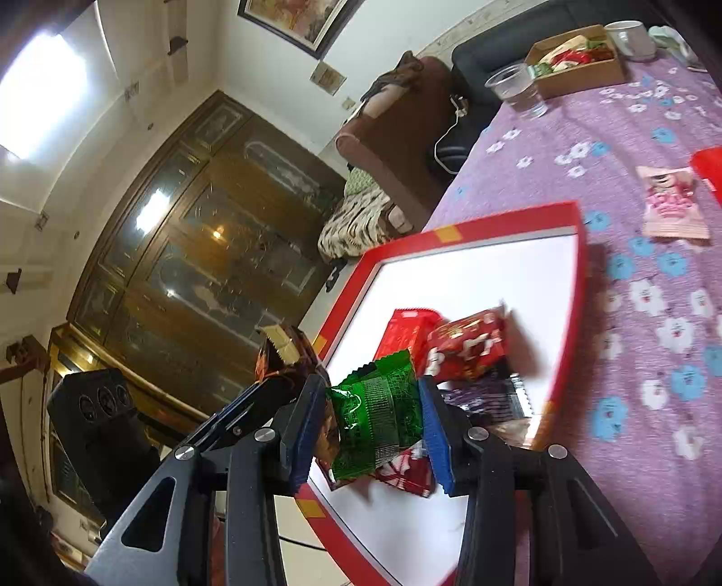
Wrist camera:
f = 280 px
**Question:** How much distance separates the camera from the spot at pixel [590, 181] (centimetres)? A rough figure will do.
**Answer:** Roughly 16 centimetres.

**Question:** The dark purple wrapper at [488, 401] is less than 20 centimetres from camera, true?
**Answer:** Yep.

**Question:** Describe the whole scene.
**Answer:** A robot gripper is working over a table covered with a purple floral cloth, where a white tray with a red rim holds several wrapped snacks. A clear cup, a white mug and an open cardboard box sit farther back on the table. Behind it are a brown sofa or armchair, large dark double doors and a framed picture on the wall.

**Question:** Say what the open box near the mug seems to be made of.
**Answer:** Brown cardboard

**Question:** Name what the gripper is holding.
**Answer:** A shiny green packet

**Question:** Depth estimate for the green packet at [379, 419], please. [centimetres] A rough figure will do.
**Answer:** Its depth is about 11 centimetres.

